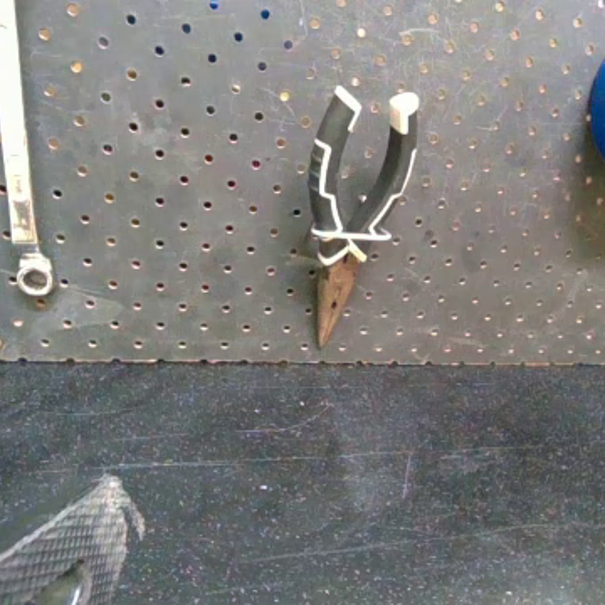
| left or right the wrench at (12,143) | left |
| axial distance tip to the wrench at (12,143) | 20 centimetres |
